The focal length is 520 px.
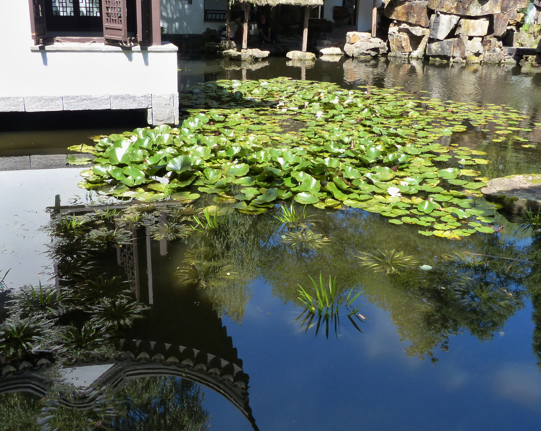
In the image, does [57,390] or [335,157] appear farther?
[335,157]

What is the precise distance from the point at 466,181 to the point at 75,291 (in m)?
3.90

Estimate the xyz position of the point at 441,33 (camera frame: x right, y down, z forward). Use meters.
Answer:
(5.80, -6.18, 17.70)

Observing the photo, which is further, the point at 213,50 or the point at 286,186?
the point at 213,50

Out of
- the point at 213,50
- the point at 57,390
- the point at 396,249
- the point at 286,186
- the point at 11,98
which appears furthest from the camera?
the point at 213,50

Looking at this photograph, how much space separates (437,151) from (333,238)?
2.80m

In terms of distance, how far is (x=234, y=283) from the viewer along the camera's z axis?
353 centimetres

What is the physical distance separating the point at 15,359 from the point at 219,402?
1125 millimetres

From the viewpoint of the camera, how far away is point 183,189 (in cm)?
503

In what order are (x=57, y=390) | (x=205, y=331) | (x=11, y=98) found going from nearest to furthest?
(x=57, y=390) → (x=205, y=331) → (x=11, y=98)

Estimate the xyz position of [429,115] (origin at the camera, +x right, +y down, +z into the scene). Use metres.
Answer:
(2.54, -1.60, 8.29)

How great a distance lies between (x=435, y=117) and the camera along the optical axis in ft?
26.8

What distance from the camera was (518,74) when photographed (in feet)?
48.1

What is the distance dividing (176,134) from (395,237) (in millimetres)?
3487

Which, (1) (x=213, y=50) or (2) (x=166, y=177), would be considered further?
(1) (x=213, y=50)

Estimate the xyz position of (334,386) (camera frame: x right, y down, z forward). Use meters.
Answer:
(0.32, 0.87, 2.63)

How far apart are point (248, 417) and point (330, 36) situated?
19.4 m

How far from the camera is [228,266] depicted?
147 inches

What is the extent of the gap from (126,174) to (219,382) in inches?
120

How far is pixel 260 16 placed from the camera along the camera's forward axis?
1926cm

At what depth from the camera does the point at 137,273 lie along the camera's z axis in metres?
3.61

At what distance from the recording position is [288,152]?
5.20m

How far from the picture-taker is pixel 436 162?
5.93m
